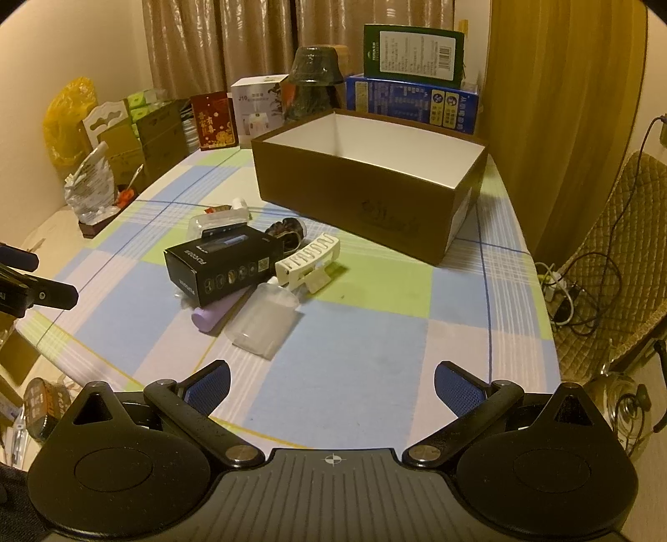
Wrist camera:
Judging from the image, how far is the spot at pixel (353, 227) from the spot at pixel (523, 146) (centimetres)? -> It's about 62.7 centimetres.
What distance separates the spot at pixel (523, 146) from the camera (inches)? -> It's 26.8 inches away.
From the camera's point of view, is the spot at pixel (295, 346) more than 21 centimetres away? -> Yes
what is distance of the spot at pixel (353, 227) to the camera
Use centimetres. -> Around 45.5 centimetres.
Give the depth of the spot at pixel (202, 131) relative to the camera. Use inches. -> Close to 27.7 inches.
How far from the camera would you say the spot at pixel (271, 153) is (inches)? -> 17.7 inches, roughly.
